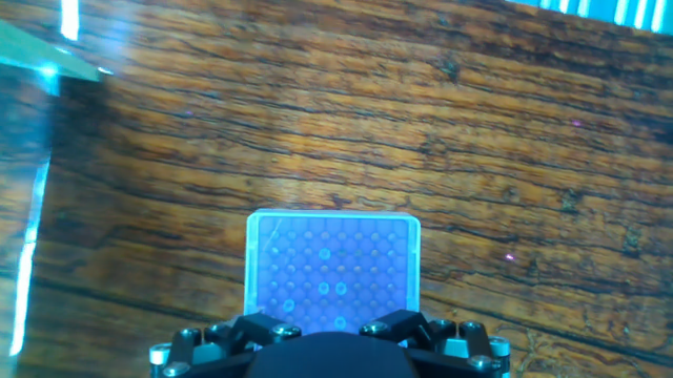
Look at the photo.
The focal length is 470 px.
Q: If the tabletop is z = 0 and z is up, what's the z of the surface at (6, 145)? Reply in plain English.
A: The surface at (6, 145) is 0.0 centimetres above the tabletop.
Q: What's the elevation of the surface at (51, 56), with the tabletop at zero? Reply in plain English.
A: The surface at (51, 56) is 8.1 centimetres above the tabletop.
